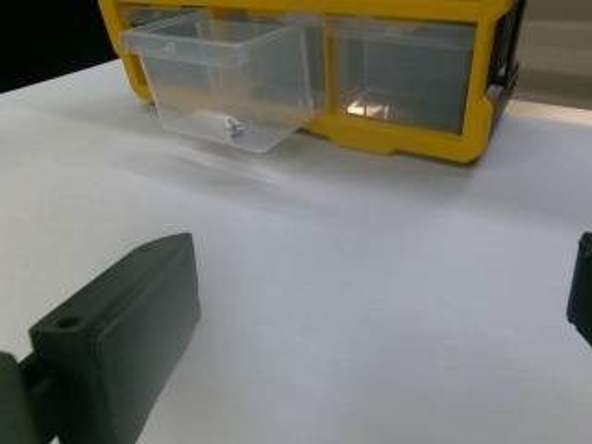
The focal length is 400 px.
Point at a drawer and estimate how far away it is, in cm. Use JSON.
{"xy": [224, 84], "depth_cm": 28.0}
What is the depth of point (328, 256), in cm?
24.3
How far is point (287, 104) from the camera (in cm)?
31.0
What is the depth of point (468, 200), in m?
0.28
